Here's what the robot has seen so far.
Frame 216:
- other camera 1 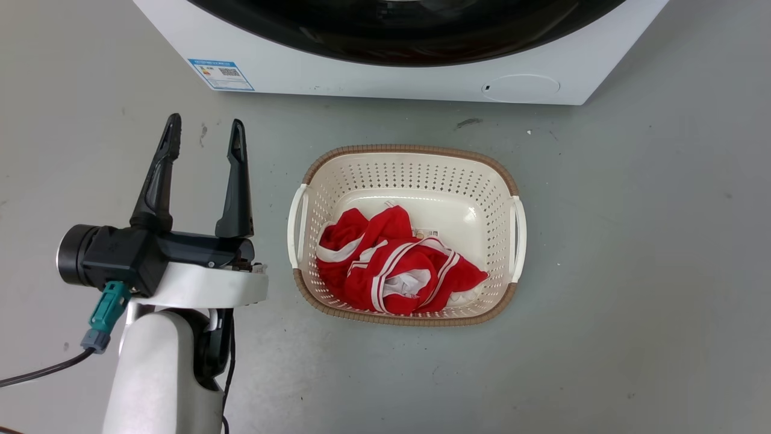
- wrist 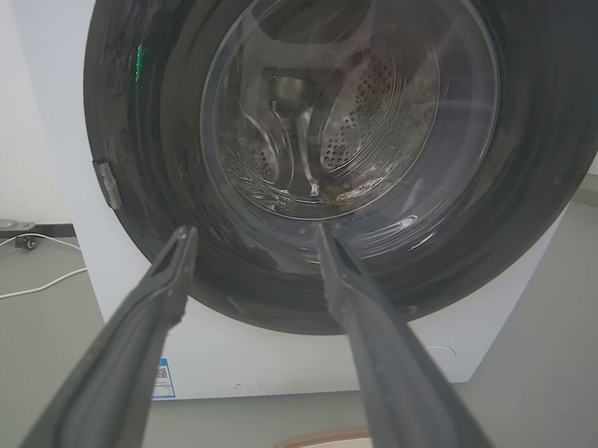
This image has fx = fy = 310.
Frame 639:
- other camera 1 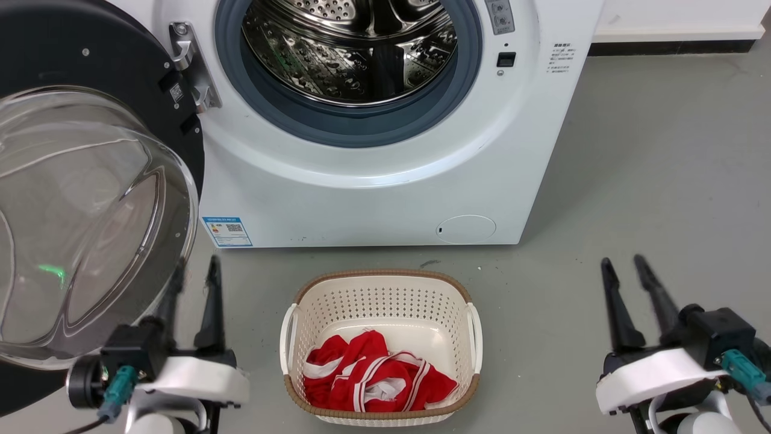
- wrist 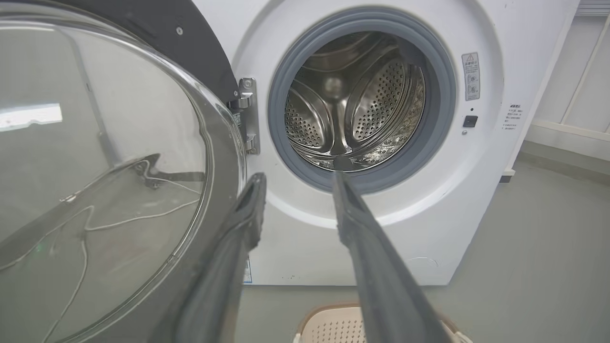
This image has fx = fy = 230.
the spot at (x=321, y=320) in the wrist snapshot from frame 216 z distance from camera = 39.4 cm.
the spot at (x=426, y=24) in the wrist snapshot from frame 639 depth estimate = 35.5 cm.
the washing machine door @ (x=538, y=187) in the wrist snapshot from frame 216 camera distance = 34.1 cm.
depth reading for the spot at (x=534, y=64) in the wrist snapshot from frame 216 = 28.4 cm.
